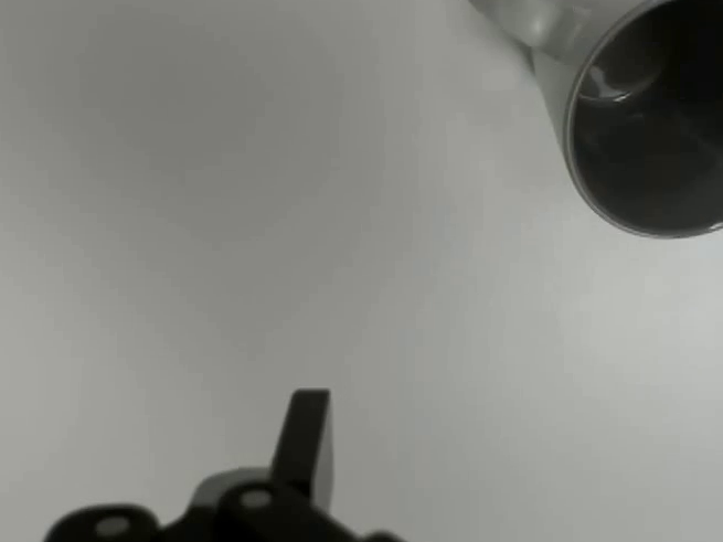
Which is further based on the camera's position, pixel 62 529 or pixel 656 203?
pixel 656 203

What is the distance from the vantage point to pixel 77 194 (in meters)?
0.425

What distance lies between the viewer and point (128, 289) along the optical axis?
45.2 cm

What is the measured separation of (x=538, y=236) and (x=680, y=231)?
142 millimetres

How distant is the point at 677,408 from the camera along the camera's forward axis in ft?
1.606

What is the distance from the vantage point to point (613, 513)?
533 mm

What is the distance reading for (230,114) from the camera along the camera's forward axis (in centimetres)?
40.4

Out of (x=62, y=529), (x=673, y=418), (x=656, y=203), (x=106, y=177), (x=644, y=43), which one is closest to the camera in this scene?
(x=62, y=529)

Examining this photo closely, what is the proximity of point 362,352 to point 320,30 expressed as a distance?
0.598ft

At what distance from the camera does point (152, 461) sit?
514 mm

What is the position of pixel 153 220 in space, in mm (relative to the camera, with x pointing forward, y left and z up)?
(432, 108, 26)

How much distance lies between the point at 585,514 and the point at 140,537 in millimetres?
482

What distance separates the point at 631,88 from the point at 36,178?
0.978 feet

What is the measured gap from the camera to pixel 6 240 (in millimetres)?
438

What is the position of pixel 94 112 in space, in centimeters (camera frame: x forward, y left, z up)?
(40.4, 12.8, 7.6)

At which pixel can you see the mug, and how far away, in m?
(672,112), 0.368 m

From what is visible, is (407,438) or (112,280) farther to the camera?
(407,438)

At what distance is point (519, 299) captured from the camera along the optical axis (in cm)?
45.3
